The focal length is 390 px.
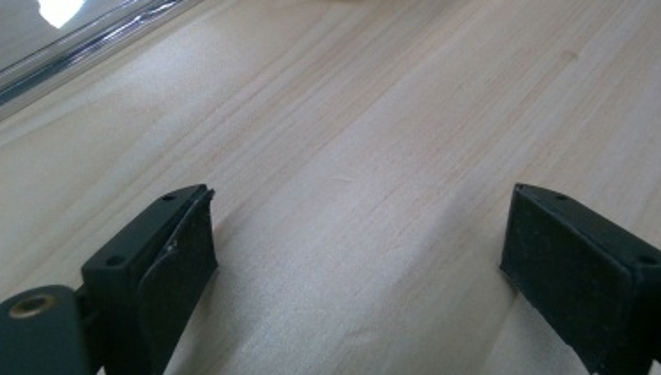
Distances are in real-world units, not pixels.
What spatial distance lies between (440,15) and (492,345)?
12.2 centimetres

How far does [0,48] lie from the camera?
0.14m

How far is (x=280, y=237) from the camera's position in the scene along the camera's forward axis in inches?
4.24

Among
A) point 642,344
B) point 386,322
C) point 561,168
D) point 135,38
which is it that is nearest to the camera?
point 642,344

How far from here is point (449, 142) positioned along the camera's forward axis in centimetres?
12.4

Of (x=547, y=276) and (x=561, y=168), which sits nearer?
(x=547, y=276)

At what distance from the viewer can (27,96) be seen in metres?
0.13

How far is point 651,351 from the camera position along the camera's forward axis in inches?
2.45

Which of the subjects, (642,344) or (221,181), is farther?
(221,181)

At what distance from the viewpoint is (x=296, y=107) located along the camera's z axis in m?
0.13

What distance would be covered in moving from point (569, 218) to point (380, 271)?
0.156ft

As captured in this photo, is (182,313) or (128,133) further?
(128,133)

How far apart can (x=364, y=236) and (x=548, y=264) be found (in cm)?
4.6

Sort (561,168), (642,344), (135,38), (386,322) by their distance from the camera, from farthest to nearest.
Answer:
(135,38) → (561,168) → (386,322) → (642,344)

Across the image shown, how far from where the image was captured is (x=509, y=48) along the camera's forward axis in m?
0.14

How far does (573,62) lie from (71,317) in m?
0.17

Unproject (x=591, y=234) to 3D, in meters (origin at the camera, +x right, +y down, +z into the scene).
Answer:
(0.045, 0.008, 0.067)

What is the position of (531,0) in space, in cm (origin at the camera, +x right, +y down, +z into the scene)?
(8.3, -7.7, 15.8)

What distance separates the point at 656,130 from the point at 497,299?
8.4cm

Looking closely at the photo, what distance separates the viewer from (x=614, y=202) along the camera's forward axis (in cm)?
11.5

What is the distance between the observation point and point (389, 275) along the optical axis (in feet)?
0.34

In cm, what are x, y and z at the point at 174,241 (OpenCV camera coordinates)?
(-2.9, 1.0, 7.1)

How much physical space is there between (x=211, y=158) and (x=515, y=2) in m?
0.14
